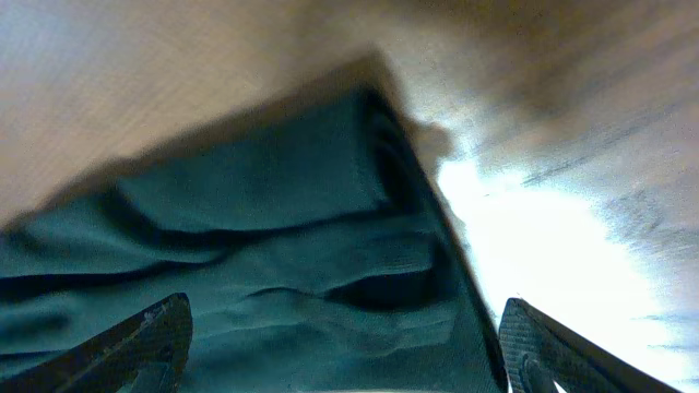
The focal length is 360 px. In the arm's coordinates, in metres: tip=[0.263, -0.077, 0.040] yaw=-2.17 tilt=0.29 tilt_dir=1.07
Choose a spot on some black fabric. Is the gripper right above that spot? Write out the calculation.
Black fabric: at (282, 225)
Where the gripper would land: (385, 226)
Offset right in the picture ≈ -0.045 m
Offset up in the picture ≈ -0.007 m
Picture right, in the arm's axes = (cos(yaw), sin(yaw)) = (cos(-2.17), sin(-2.17)) = (-0.564, -0.826)
Picture up, in the arm's axes = (-sin(yaw), cos(yaw)) = (0.826, -0.564)
Move = offset right × picture right + offset up × picture up = -0.045 × (-0.564, -0.826) + (-0.007) × (0.826, -0.564) = (0.020, 0.041) m
Goal = tip + move = (0.263, -0.077) + (0.020, 0.041) = (0.283, -0.036) m
Distance to move = √(0.020² + 0.041²) = 0.046 m
Lined up (within 0.02 m)? 0.046 ≥ 0.02, so no
